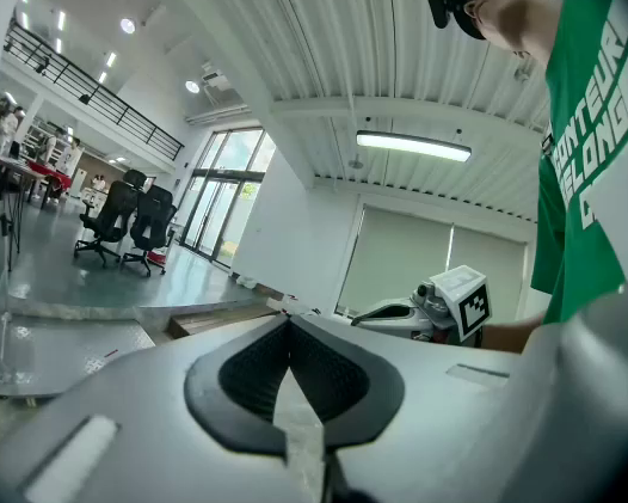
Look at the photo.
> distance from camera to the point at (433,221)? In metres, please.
3.18 metres
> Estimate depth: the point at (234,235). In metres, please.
4.41 metres
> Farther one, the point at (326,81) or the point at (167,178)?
the point at (167,178)
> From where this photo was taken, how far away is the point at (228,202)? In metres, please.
4.65 metres
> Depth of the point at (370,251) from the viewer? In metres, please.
3.39 metres
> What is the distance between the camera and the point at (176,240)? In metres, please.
4.87 metres
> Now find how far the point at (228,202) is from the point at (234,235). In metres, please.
1.08 metres
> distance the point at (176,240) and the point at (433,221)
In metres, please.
6.94 metres
